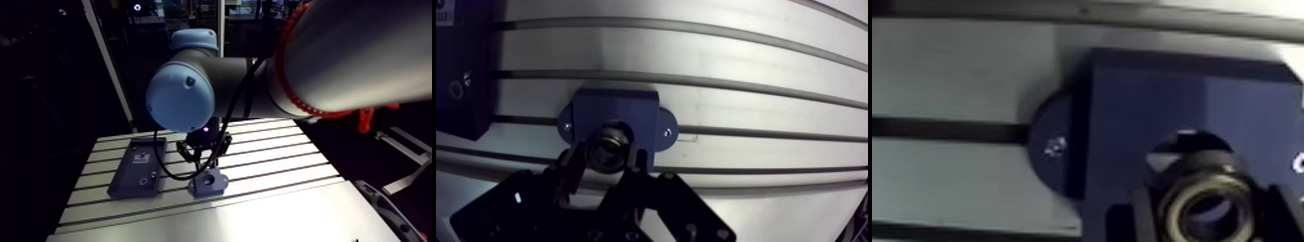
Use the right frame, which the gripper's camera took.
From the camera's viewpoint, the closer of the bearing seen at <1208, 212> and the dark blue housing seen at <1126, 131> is the bearing.
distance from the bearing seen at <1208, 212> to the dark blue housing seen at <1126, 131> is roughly 2 in
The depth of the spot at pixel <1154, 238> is 6 in.
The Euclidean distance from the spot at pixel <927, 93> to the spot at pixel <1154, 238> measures 5 in.
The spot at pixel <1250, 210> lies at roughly 7 in from the camera.
